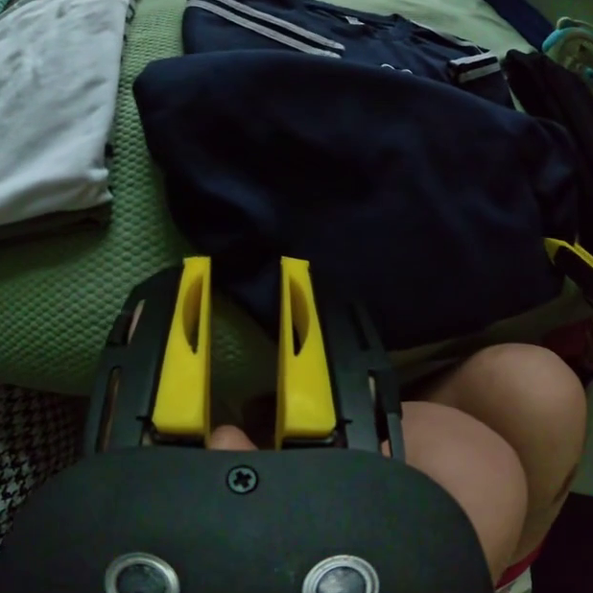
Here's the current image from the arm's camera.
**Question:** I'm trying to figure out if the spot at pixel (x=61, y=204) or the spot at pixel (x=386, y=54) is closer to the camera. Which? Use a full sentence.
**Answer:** Of the spot at pixel (x=386, y=54) and the spot at pixel (x=61, y=204), the one nearer the lens is the spot at pixel (x=61, y=204).

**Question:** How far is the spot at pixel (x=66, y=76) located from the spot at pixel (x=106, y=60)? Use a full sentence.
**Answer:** The Euclidean distance from the spot at pixel (x=66, y=76) to the spot at pixel (x=106, y=60) measures 0.042 m.

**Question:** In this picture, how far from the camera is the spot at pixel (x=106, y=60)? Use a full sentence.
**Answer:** Seen from the camera, the spot at pixel (x=106, y=60) lies at a depth of 0.145 m.

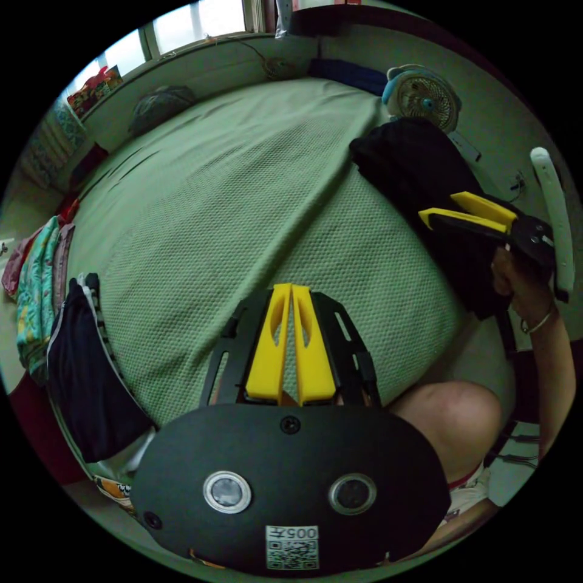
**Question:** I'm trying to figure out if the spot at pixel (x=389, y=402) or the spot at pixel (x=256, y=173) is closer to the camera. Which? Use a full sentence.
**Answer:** Of the spot at pixel (x=256, y=173) and the spot at pixel (x=389, y=402), the one nearer the lens is the spot at pixel (x=389, y=402).

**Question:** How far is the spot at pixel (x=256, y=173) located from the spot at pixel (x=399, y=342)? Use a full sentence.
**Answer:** The Euclidean distance from the spot at pixel (x=256, y=173) to the spot at pixel (x=399, y=342) measures 0.449 m.

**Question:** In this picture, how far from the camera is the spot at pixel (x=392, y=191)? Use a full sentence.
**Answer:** Seen from the camera, the spot at pixel (x=392, y=191) lies at a depth of 0.267 m.

